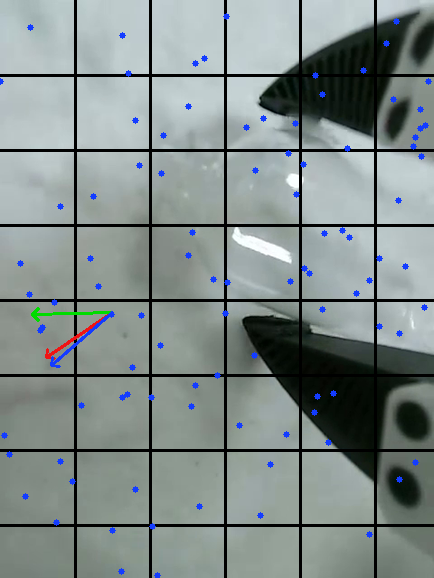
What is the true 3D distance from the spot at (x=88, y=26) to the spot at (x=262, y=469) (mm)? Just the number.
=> 157
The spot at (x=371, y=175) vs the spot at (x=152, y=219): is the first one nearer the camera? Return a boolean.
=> false
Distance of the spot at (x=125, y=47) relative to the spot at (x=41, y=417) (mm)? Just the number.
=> 119
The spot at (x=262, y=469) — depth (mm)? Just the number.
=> 141
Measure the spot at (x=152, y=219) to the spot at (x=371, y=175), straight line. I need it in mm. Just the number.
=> 89
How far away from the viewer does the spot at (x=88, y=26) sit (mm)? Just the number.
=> 131
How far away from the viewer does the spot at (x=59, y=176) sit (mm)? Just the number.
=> 125
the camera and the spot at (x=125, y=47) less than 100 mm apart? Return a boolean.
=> false
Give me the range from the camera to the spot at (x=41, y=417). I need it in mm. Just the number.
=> 120
